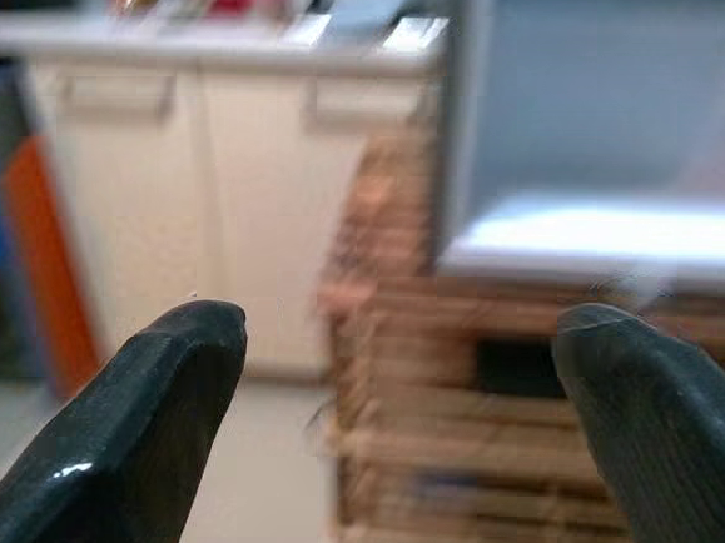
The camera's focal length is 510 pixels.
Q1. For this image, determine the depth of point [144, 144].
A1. 88.7 cm

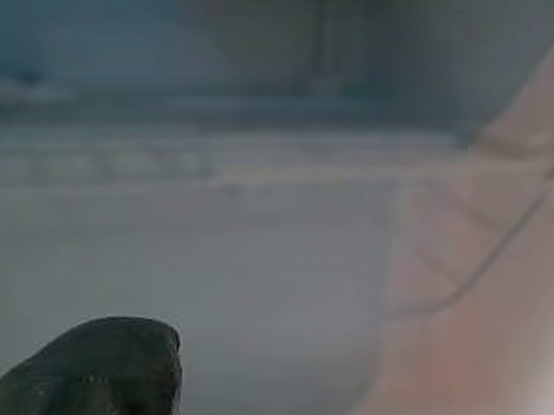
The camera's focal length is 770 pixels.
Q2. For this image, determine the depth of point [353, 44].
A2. 58.7 cm

